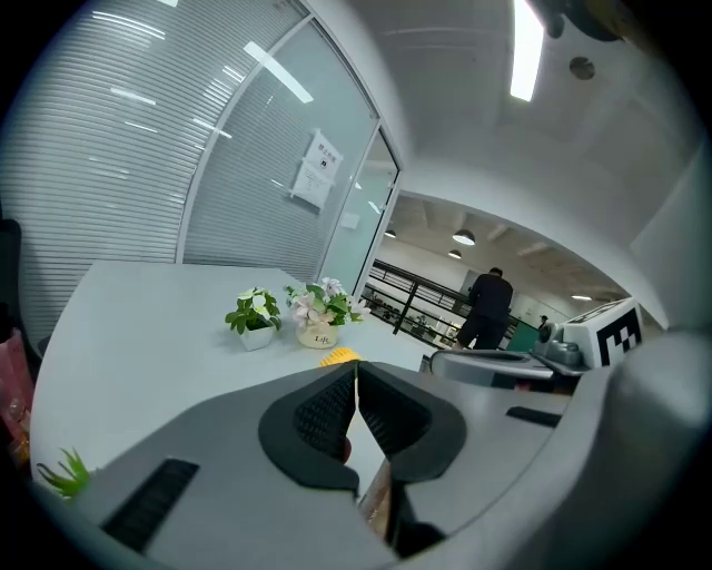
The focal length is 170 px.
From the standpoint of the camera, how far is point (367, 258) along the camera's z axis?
2327mm

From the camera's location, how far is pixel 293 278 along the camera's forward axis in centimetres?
98.8

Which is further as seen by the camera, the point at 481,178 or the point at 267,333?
the point at 481,178

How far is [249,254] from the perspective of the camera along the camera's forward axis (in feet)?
2.91

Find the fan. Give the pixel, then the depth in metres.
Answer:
(339, 357), 0.245 metres

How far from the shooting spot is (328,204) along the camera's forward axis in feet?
4.12

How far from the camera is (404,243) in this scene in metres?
4.75

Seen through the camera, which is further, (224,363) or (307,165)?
(307,165)

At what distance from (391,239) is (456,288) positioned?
2325mm

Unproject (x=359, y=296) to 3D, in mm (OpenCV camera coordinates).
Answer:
(81, 206, 2474)

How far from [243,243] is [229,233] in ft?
0.33

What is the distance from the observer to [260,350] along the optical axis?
361 millimetres

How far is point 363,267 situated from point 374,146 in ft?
4.93

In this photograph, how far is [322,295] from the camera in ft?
1.41

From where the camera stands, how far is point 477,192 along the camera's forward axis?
179.9 centimetres

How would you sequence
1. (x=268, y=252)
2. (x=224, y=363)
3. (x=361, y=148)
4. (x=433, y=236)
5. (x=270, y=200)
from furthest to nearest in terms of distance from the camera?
(x=433, y=236) > (x=361, y=148) > (x=268, y=252) > (x=270, y=200) > (x=224, y=363)

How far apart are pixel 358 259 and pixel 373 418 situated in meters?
2.14

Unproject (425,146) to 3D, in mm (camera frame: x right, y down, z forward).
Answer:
(1130, -2172, 2118)
